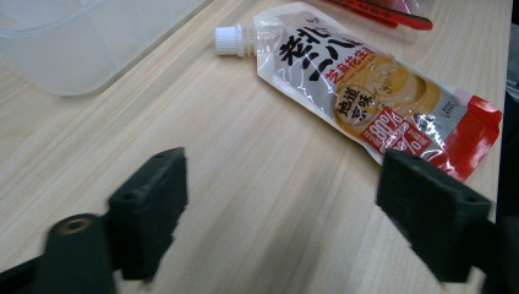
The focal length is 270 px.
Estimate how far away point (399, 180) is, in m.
0.084
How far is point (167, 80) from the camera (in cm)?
16.9
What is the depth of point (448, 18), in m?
0.228
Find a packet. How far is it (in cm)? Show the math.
Pixel: (389, 108)
Endpoints: (236, 25), (481, 158)
Span in the image = √((481 − 236)² + (158 − 25)²) = 279 px
Actual span ≈ 16.1 cm
Depth = focal length × actual span / span in the image = 270 × 16.1 / 279 = 15.6 cm
